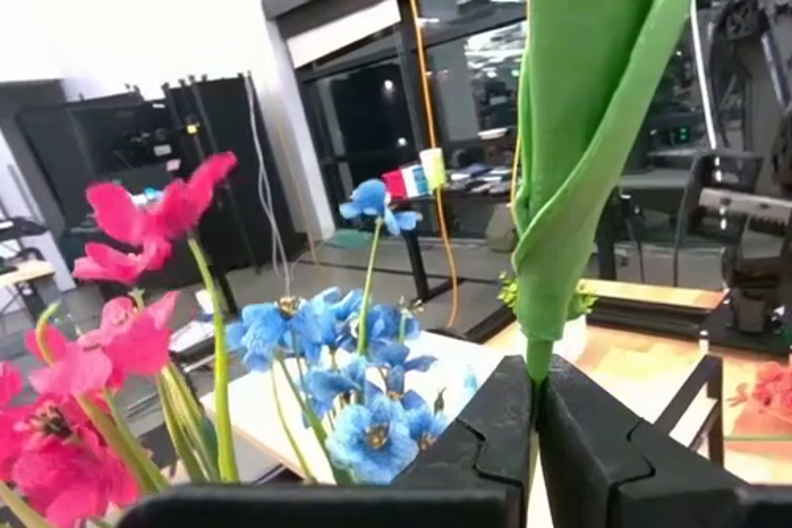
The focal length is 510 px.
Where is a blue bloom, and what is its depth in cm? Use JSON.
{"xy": [369, 443], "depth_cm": 18.9}
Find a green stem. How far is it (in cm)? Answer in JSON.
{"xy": [362, 321], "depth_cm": 22.7}
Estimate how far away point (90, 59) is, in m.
3.543
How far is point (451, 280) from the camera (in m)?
3.527
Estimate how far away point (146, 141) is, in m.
2.877
